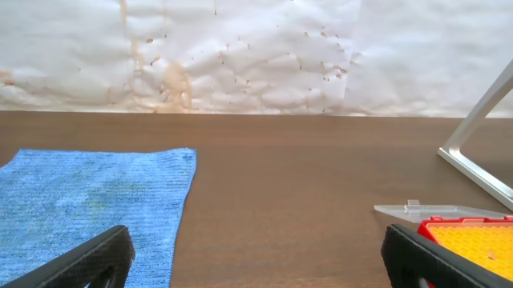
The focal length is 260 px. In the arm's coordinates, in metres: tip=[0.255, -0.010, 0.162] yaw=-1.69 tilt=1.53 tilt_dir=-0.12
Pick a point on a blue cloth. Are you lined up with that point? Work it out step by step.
Blue cloth: pixel (74, 192)
Where the gripper would land if it went straight down: below the image
Error right in the image ≈ -0.250 m
Error up in the image ≈ 0.197 m
Image right, in the arm's axes = (cos(yaw), sin(yaw)) = (cos(-1.69), sin(-1.69)) = (-0.119, -0.993)
Image up, in the arm's axes = (-sin(yaw), cos(yaw)) = (0.993, -0.119)
Move = error right × image right + error up × image up = -0.250 × (-0.119, -0.993) + 0.197 × (0.993, -0.119) = (0.225, 0.225) m
New position = tip + move = (0.255, -0.010) + (0.225, 0.225) = (0.480, 0.215) m
Distance to move = √(0.225² + 0.225²) = 0.318 m
Lined up (within 0.02 m)? 0.318 ≥ 0.02, so no
